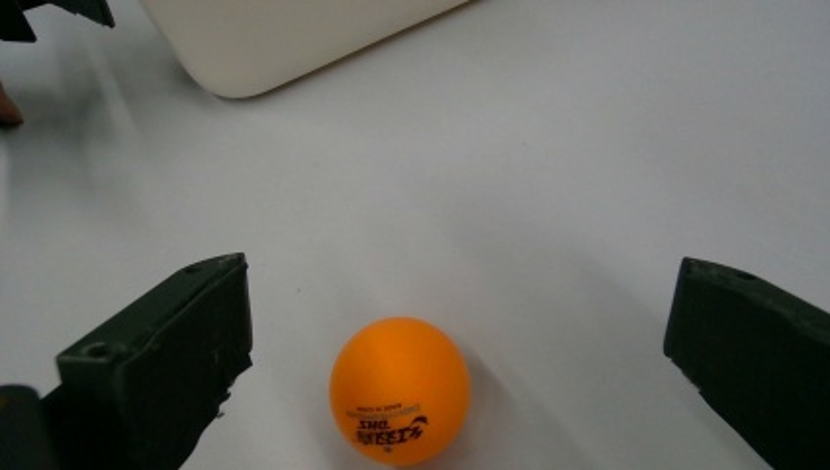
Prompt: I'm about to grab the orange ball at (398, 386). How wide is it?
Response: About 1.5 in.

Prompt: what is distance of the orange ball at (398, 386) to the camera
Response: About 4.2 in.

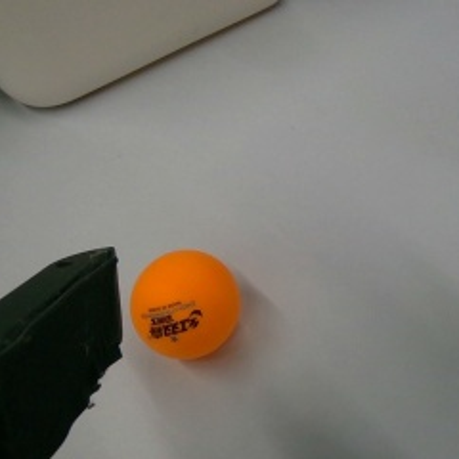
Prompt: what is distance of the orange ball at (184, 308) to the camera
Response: About 5.4 in.

